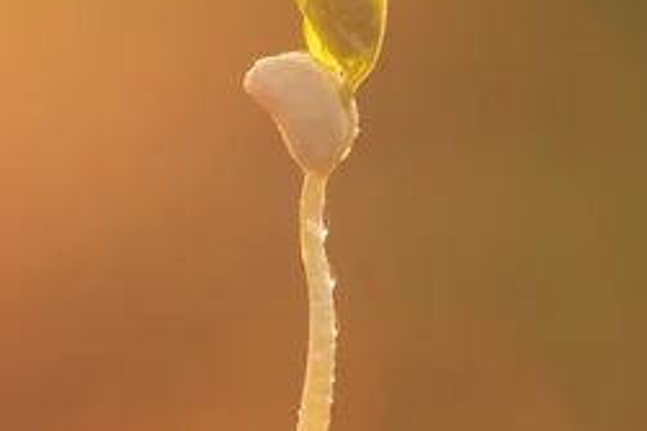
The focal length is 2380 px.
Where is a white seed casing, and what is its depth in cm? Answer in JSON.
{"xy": [305, 109], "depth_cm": 24.2}
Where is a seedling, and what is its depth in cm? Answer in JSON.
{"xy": [320, 148], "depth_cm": 24.4}
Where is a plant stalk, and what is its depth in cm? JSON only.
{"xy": [310, 411], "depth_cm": 25.2}
